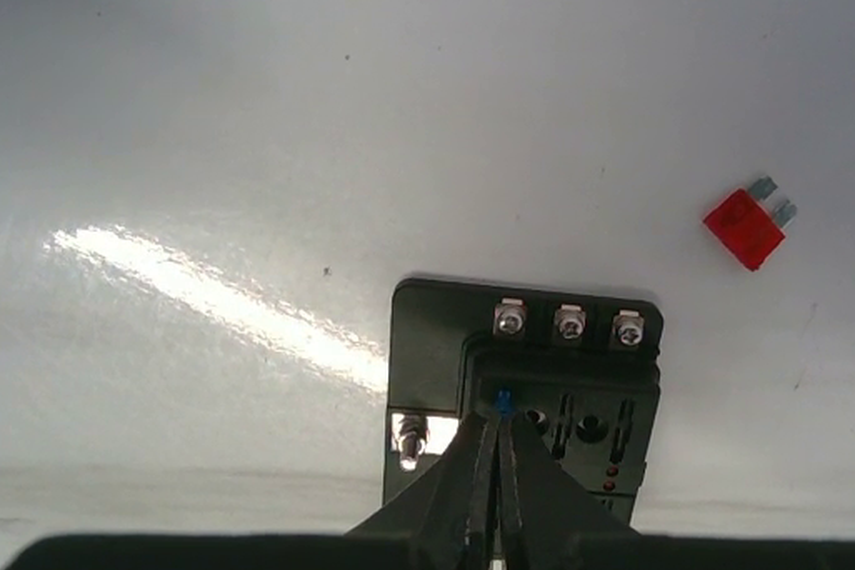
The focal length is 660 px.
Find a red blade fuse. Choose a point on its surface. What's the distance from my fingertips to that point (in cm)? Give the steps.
Where the fingertips would meet: pixel (484, 425), depth ~ 14.9 cm
Red blade fuse: pixel (747, 229), depth ~ 16.5 cm
Ahead = object depth - fingertip depth = 16.5 - 14.9 = 1.6 cm
Right of the fingertips ~ 6.6 cm
Down from the fingertips ~ -4.7 cm
Distance = sqrt(ahead**2 + right**2 + down**2) = sqrt(1.6**2 + 6.6**2 + (-4.7)**2) = 8.3 cm
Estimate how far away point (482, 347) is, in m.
0.168
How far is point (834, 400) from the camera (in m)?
0.189
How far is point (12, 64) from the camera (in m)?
0.147
